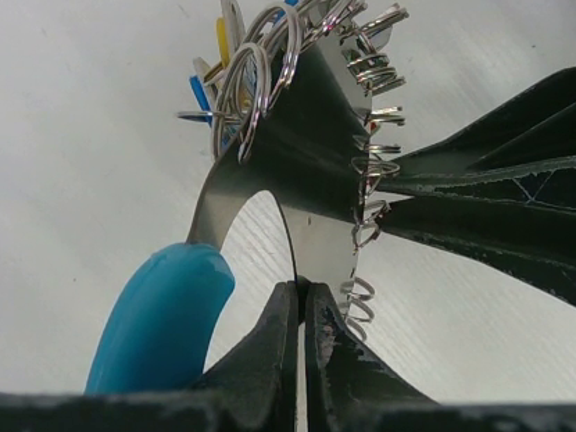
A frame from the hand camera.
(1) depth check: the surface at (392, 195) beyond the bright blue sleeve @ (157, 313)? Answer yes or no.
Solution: Yes
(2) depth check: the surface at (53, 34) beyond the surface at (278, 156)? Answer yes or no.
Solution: Yes
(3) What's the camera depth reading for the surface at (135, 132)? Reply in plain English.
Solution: The surface at (135, 132) has a depth from the camera of 0.287 metres.
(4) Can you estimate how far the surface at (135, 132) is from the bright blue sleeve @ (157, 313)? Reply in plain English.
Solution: The distance from the bright blue sleeve @ (157, 313) to the surface at (135, 132) is 0.213 metres.
